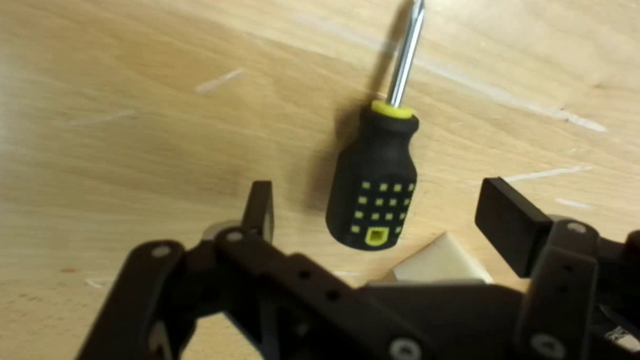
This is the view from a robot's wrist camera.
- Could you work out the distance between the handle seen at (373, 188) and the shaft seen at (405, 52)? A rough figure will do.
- roughly 6 cm
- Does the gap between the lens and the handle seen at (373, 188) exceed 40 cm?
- no
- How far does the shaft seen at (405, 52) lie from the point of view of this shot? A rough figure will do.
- roughly 15 cm
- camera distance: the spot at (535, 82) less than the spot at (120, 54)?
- no
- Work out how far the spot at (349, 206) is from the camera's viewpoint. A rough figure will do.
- roughly 17 cm
